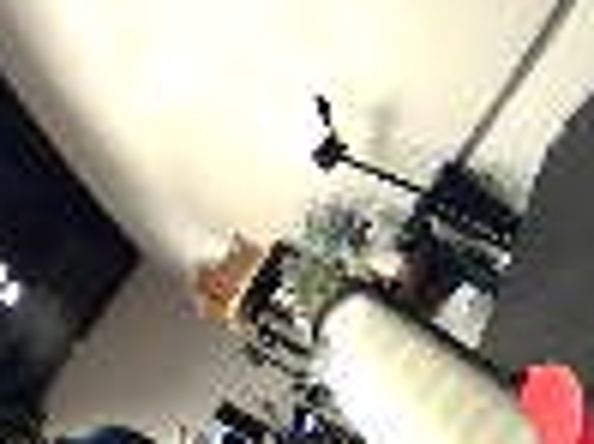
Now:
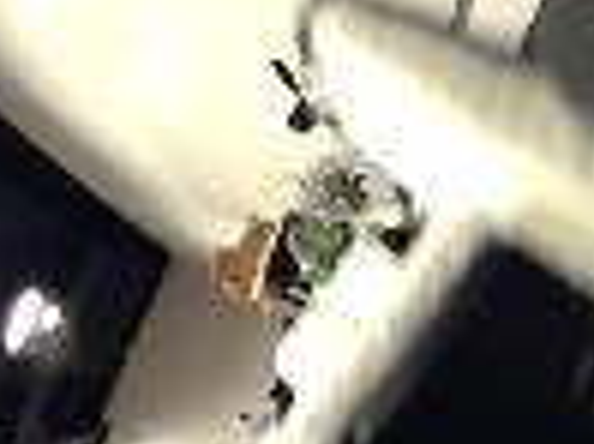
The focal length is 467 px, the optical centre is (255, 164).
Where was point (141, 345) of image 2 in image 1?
[92, 338]
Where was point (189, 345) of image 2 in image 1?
[141, 349]
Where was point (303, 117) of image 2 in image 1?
[327, 153]
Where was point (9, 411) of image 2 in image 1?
out of view
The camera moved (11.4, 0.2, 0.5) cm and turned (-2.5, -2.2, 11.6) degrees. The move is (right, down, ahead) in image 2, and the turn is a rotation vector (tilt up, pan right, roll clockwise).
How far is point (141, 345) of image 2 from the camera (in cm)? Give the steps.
Same point in image 1: (92, 338)
Lens distortion: too large to triangulate
Depth ≈ 652.8 cm
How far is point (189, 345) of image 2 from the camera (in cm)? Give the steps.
Same point in image 1: (141, 349)
Lens distortion: too large to triangulate
Depth ≈ 637.2 cm
